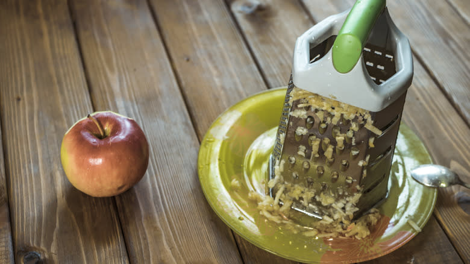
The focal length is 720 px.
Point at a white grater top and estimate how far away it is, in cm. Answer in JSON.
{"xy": [358, 75], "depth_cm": 51.9}
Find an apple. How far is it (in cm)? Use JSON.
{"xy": [104, 154], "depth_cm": 59.3}
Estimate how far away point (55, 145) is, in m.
0.66
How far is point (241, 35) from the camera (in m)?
0.79
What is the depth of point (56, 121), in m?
0.68
